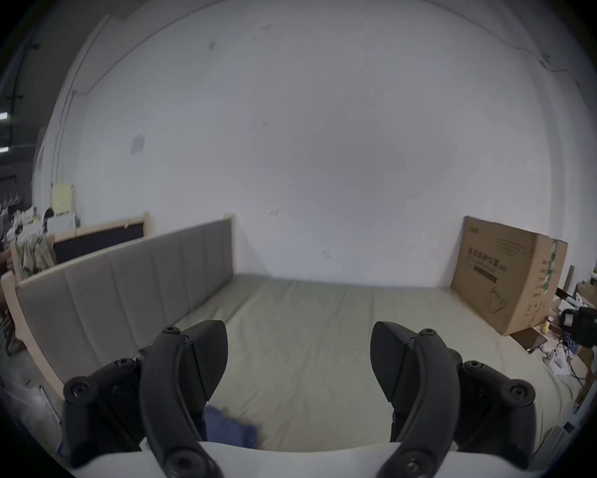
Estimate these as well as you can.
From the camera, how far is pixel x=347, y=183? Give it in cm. 102.8 cm.
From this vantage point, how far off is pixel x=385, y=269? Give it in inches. 42.9 in.
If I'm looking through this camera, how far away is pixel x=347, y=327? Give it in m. 0.698 m.
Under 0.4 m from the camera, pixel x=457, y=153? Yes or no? No.
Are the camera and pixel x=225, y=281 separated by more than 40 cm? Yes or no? Yes.
